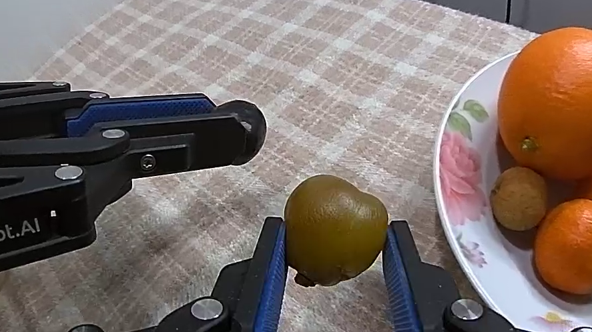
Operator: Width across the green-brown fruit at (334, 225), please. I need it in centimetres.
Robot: 2.9
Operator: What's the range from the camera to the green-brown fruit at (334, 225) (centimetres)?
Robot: 10.9
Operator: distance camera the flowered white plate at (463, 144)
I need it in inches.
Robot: 6.8
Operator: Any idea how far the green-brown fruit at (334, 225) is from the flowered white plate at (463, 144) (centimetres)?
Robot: 8.8
